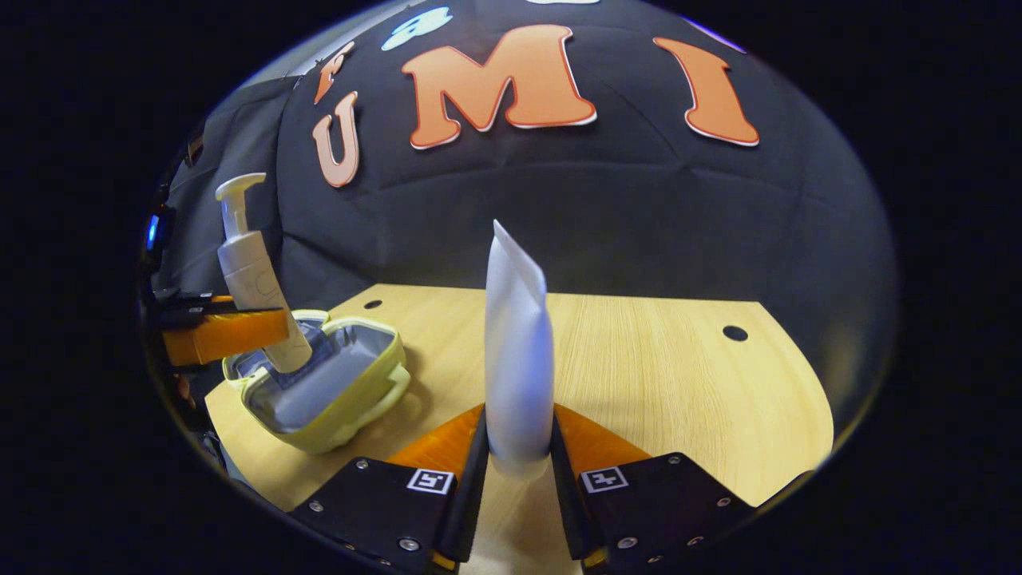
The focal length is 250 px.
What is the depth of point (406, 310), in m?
0.545
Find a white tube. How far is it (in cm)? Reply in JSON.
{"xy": [520, 332], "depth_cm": 9.5}
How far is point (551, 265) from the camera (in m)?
0.493
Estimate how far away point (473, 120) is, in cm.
33.6
